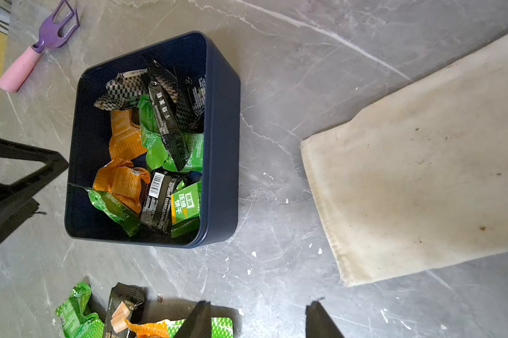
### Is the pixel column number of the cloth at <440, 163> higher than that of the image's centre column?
yes

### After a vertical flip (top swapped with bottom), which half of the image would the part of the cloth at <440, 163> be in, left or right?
right

